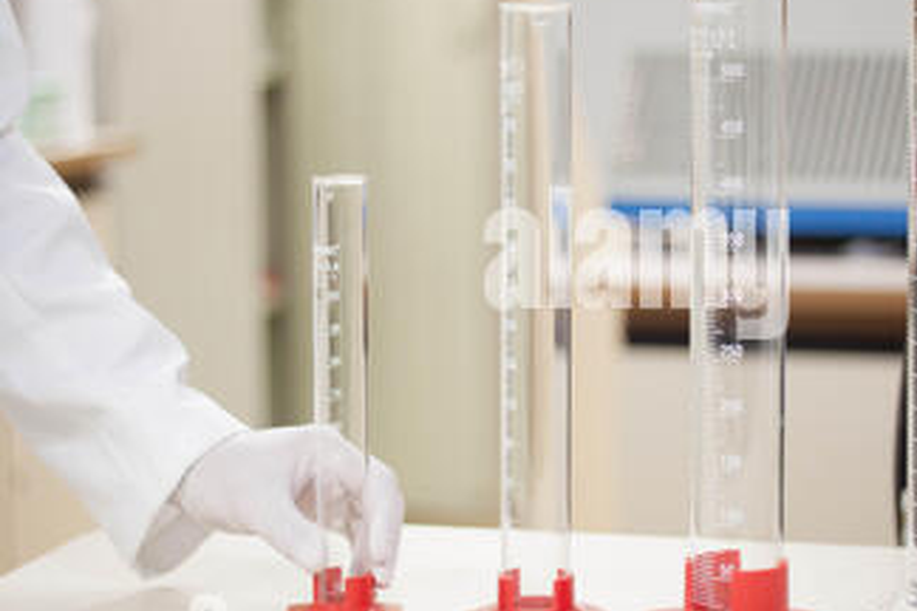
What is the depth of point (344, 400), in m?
1.71
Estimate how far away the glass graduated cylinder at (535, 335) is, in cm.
167.2
